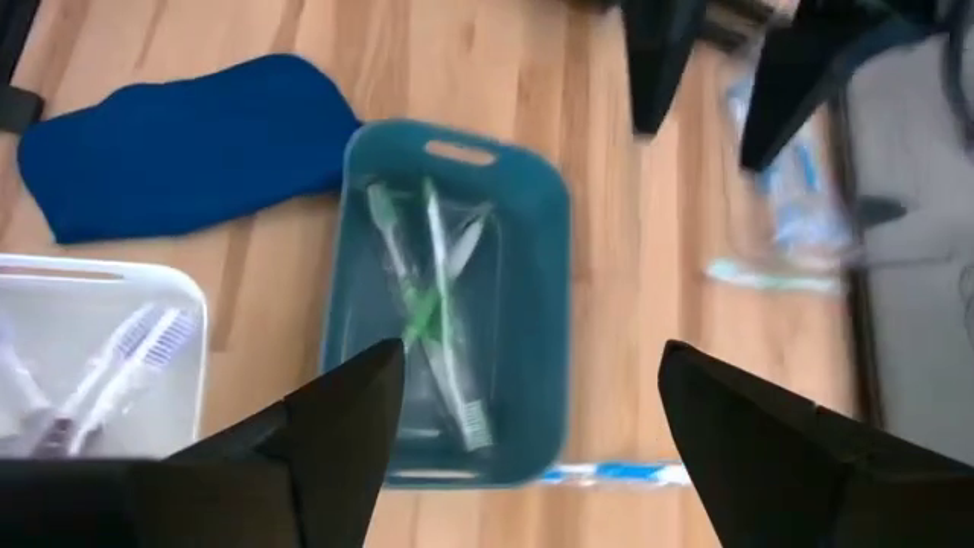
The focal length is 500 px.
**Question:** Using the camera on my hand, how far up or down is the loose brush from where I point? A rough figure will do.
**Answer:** Estimate: 220 millimeters down.

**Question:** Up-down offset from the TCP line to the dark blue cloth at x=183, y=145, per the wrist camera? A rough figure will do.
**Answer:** 25 millimeters up in the tool frame.

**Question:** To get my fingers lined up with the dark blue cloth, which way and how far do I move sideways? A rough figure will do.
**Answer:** Should be 198 millimeters to the left.

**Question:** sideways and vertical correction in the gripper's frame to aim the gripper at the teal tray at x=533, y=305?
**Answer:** To line the gripper up with the teal tray at x=533, y=305 in its own frame, it should move 20 millimeters to the right and 83 millimeters down.

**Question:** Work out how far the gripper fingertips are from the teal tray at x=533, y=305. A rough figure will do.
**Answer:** approx 232 millimeters

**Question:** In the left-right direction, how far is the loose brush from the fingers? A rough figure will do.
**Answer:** 82 millimeters to the right to line up with the loose brush.

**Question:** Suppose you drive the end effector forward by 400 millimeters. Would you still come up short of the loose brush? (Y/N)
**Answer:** N

